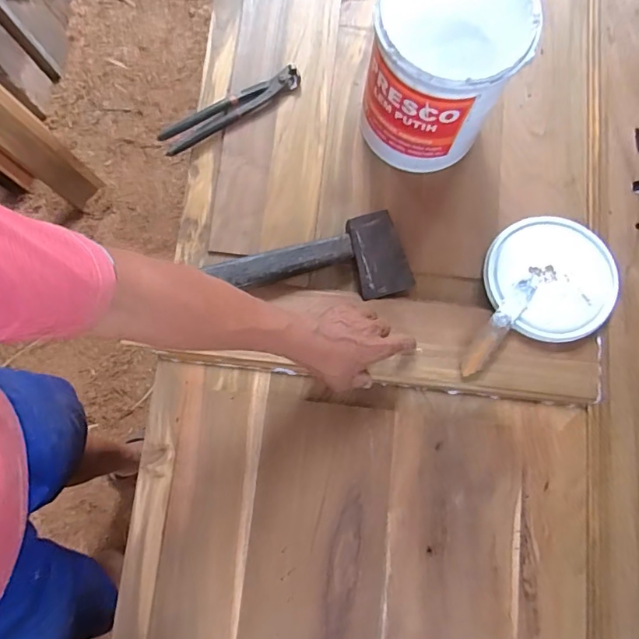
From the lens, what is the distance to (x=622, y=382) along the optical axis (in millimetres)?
657

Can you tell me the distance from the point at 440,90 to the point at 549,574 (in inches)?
23.16

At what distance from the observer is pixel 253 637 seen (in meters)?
0.58

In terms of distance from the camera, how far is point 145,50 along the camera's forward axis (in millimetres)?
1596

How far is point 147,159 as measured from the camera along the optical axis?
148.2 cm

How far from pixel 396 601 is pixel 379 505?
0.11 meters

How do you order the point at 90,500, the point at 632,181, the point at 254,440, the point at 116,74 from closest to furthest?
the point at 254,440, the point at 632,181, the point at 90,500, the point at 116,74

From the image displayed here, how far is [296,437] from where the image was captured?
632 millimetres

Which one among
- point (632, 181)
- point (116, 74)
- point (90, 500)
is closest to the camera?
point (632, 181)

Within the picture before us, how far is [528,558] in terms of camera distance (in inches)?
23.81

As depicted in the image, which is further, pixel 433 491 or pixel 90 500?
pixel 90 500

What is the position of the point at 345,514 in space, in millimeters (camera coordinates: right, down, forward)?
(32, 246, 611)

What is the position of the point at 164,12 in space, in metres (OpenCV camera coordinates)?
(-0.496, -0.976, 1.618)

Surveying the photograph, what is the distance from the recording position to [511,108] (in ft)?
2.47

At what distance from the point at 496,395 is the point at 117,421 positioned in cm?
98.9

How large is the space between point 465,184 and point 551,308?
0.22 meters

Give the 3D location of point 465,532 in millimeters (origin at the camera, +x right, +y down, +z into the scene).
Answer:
(183, 268, 611)

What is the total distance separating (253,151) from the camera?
0.72 m

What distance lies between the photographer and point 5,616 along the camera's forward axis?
1.739 feet

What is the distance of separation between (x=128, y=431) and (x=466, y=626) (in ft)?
3.14

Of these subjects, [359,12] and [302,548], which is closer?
[302,548]

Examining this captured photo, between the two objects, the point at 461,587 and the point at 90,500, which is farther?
the point at 90,500

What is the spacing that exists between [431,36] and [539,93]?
222 mm
